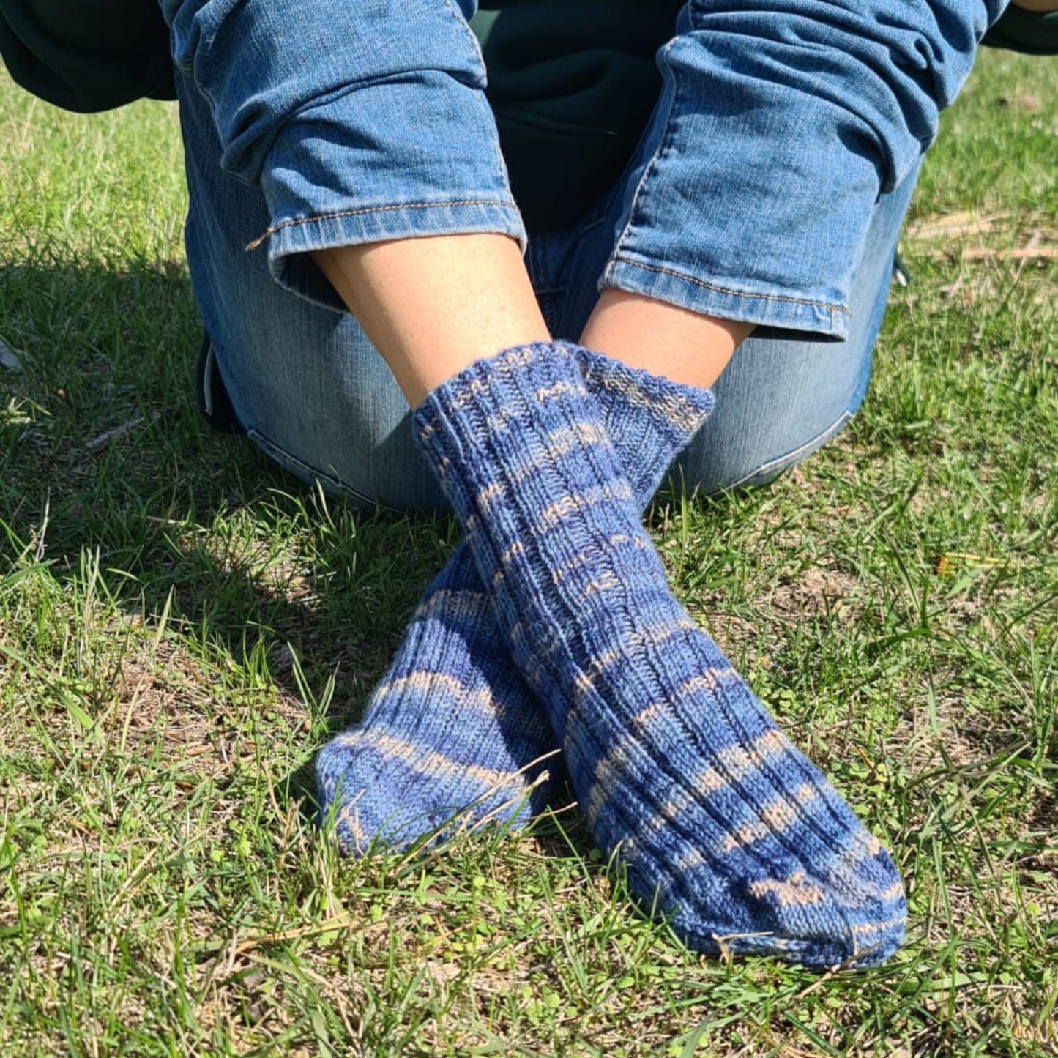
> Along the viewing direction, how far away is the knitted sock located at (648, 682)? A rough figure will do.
38in
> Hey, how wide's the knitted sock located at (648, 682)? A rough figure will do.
4in
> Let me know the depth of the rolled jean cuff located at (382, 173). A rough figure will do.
37in
